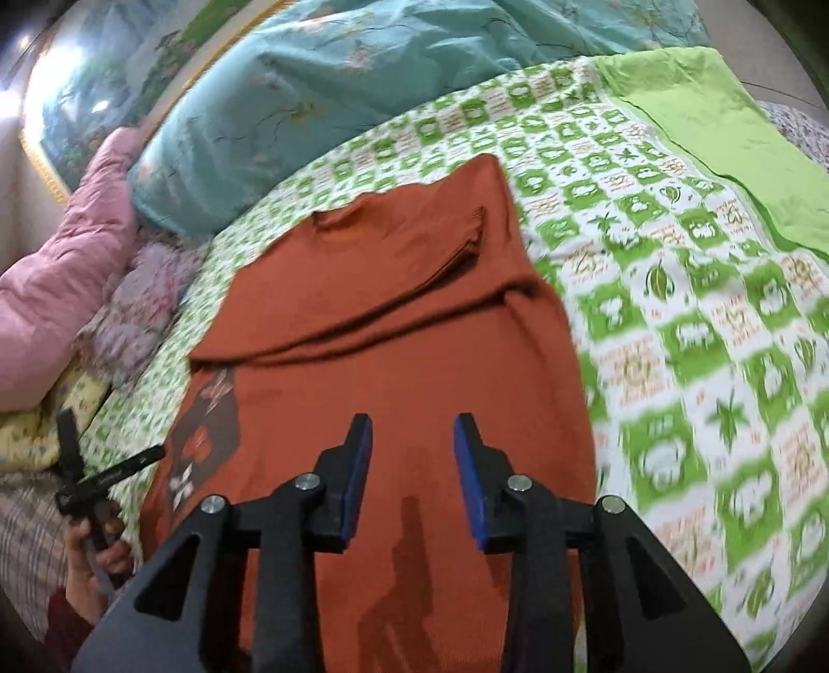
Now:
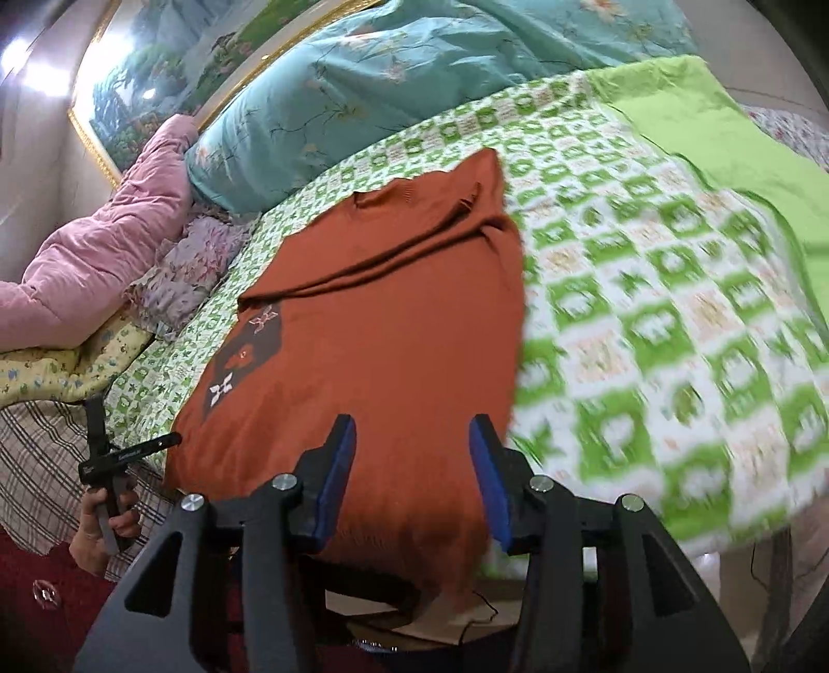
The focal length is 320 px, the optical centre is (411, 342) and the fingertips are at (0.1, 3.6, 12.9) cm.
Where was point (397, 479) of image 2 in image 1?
out of view
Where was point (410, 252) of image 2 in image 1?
[394, 320]
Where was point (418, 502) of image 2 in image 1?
out of view
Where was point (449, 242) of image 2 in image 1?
[454, 312]
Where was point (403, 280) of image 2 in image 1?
[388, 363]
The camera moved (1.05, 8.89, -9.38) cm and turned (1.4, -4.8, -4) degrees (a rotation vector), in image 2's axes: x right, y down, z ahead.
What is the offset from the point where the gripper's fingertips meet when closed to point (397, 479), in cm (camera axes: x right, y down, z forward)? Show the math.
In image 1: out of view, so can't triangulate
Estimated depth ≈ 17.5 cm
Right of the camera ≈ -0.8 cm
Down from the camera ≈ 8.0 cm
Offset = (right, down, depth) − fingertips = (-0.8, 8.0, 17.5) − (0.1, 3.6, 12.9) = (-0.9, 4.4, 4.6) cm
Between the fingers? no
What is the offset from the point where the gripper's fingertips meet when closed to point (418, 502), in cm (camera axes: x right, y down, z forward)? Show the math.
In image 1: out of view, so can't triangulate
Estimated depth ≈ 15.9 cm
Right of the camera ≈ 0.4 cm
Down from the camera ≈ 8.7 cm
Offset = (right, down, depth) − fingertips = (0.4, 8.7, 15.9) − (0.1, 3.6, 12.9) = (0.3, 5.1, 3.0) cm
Between the fingers? no
